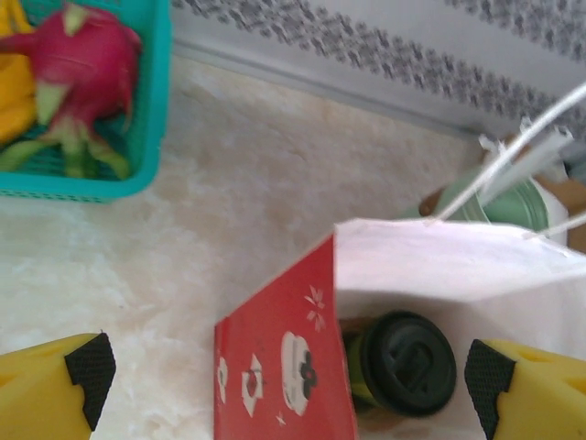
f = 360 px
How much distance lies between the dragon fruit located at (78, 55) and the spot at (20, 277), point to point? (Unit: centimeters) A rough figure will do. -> 21
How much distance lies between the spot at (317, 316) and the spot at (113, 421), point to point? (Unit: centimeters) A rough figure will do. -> 26
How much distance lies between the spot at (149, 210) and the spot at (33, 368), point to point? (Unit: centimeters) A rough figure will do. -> 34
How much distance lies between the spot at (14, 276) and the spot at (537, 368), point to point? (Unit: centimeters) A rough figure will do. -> 40
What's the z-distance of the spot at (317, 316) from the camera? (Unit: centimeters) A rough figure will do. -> 17
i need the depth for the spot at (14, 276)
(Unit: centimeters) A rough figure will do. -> 33
